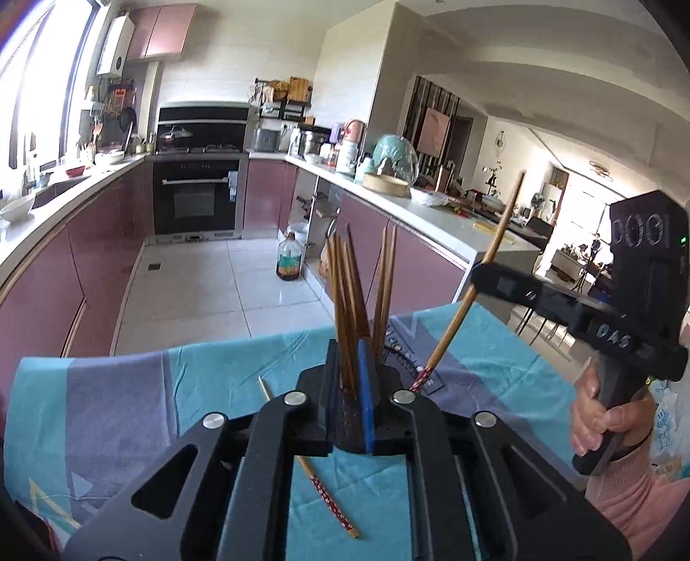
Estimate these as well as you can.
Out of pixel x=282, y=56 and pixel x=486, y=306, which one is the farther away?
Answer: Pixel x=282, y=56
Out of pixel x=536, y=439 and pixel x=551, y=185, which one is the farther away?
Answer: Pixel x=551, y=185
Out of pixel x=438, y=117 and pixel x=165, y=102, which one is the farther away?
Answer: Pixel x=438, y=117
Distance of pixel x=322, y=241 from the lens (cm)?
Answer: 185 cm
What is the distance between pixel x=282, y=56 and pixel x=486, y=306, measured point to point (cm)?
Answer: 280 cm
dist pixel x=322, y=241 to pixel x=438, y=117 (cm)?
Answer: 273 cm
